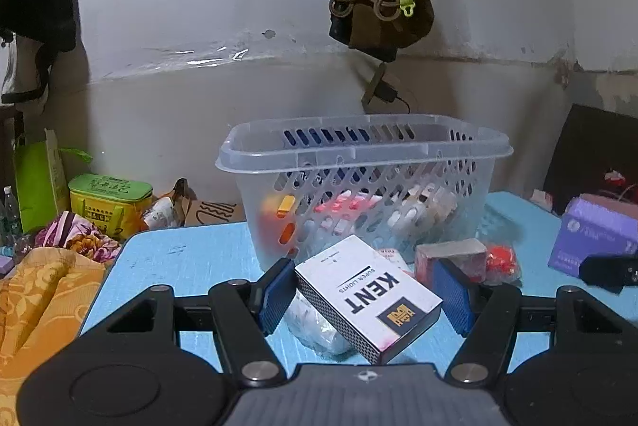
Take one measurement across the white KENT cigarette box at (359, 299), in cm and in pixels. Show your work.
True span ≈ 3.4 cm
Edge pixels: (333, 326), (394, 265)
Span in pixels = √((394 − 333)² + (326 − 265)²) = 86 px
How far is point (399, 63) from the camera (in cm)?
108.7
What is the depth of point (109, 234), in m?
0.84
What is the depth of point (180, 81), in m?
0.94
